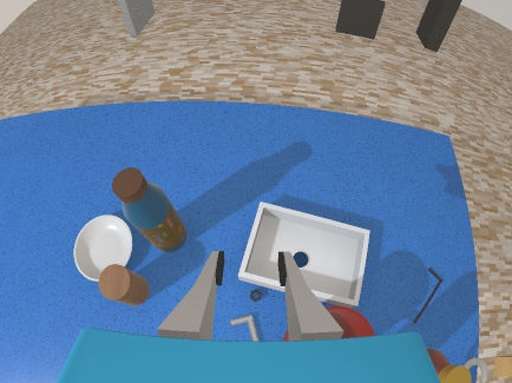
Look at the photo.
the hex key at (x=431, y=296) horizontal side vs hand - Right
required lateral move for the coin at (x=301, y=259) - Right
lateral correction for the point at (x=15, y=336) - Left
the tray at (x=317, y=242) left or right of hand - Right
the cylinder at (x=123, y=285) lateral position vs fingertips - 14 centimeters to the left
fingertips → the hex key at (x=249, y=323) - 22 centimeters
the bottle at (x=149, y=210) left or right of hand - Left
